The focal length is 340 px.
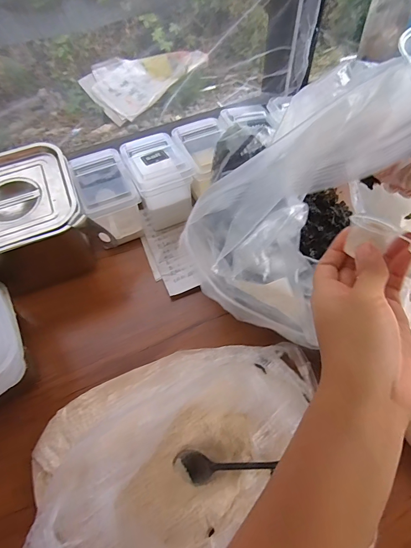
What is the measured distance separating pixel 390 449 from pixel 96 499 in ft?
0.78

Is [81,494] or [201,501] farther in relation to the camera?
[201,501]

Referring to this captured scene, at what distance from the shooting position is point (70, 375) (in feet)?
1.64

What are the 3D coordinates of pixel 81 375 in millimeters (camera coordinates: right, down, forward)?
(-183, 150, 503)

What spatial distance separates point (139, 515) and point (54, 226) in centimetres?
31.9

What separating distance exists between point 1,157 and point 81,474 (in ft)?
1.34

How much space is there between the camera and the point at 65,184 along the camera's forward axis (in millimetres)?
443

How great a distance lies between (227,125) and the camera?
0.53 metres

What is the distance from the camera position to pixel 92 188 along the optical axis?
556mm

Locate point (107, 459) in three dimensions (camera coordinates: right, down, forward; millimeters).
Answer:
(-89, 168, 307)

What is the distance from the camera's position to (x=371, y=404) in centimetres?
20.6

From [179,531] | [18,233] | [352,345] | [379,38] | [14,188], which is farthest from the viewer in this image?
[379,38]

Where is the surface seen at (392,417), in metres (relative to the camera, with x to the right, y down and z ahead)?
(0.113, 0.087, 0.206)

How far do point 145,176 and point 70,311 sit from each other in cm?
23.9

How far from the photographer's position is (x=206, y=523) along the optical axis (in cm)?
32.6

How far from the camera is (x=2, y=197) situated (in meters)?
0.45

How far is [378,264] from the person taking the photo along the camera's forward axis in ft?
0.84

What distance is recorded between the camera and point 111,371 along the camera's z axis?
504 mm

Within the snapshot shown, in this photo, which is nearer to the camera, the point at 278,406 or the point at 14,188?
the point at 278,406

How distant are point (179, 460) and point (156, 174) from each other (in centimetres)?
35.2

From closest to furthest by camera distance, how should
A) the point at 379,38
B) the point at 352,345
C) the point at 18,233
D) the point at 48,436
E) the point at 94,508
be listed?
the point at 352,345 < the point at 94,508 < the point at 48,436 < the point at 18,233 < the point at 379,38

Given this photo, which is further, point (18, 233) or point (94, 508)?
point (18, 233)

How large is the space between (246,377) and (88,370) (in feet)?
0.95
